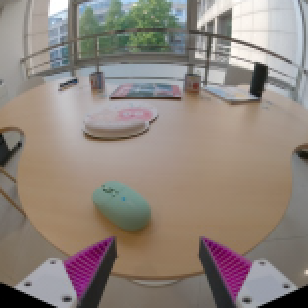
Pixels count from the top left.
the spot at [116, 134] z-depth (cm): 41.9
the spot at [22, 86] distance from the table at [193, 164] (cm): 190.1
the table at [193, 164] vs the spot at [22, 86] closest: table at [193, 164]
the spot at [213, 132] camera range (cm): 45.3
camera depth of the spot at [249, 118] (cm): 55.5
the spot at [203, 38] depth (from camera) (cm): 159.7
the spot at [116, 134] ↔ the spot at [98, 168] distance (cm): 11.5
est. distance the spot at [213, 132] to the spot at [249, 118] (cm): 22.2
